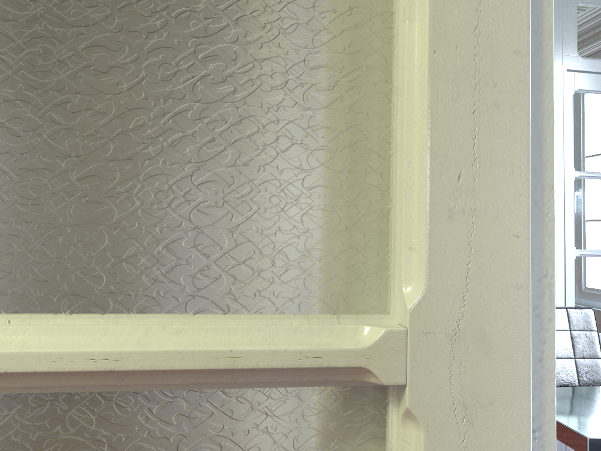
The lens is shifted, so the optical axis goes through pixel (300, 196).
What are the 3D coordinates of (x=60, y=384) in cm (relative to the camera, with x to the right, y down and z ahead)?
(-13, 10, 27)

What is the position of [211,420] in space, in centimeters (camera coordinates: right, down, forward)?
(-5, 12, 29)

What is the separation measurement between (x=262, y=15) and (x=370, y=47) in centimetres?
7

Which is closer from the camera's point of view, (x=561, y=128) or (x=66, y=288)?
(x=66, y=288)

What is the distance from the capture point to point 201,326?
0.29 meters

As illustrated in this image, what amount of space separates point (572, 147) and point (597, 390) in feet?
4.52

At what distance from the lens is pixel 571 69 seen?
2.89 m

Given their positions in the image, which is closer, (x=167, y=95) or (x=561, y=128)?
(x=167, y=95)

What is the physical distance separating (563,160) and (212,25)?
2.95 metres

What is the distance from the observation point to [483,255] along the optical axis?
0.30 m

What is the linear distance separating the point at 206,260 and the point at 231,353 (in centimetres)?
5

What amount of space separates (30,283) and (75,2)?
0.51 feet

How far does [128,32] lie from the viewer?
294 millimetres

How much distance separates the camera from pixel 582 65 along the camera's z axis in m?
2.90

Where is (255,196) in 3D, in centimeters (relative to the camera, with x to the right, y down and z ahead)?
(-3, 0, 30)

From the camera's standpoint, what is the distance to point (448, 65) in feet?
1.01

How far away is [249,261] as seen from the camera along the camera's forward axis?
0.30 m

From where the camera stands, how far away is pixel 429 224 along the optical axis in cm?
30

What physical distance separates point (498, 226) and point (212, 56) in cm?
20

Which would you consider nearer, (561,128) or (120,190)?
(120,190)

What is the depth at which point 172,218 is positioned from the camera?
291 mm
